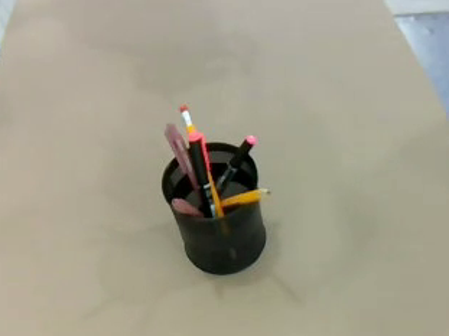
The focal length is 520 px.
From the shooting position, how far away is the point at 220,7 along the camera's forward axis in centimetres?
77.5

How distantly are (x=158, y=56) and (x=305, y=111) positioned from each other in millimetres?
230

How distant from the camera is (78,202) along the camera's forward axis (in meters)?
0.576

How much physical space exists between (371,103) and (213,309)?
316 mm

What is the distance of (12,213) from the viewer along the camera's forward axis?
58.0cm

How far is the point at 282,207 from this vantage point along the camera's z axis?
21.12 inches

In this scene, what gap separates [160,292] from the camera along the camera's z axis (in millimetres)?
494

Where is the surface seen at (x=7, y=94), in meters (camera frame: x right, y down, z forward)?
(-0.315, -0.112, 0.719)

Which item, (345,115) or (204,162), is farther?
(345,115)

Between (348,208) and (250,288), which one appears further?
(348,208)

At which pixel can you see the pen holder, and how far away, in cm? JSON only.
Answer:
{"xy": [218, 221], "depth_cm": 42.8}

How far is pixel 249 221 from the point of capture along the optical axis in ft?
1.489

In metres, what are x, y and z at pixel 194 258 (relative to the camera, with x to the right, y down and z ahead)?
(-0.029, 0.086, 0.493)

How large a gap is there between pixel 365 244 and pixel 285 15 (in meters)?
0.393

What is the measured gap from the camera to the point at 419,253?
483 millimetres

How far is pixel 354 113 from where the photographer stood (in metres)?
0.609

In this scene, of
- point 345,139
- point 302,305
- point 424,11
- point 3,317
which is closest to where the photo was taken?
point 302,305

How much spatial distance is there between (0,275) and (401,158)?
18.06 inches
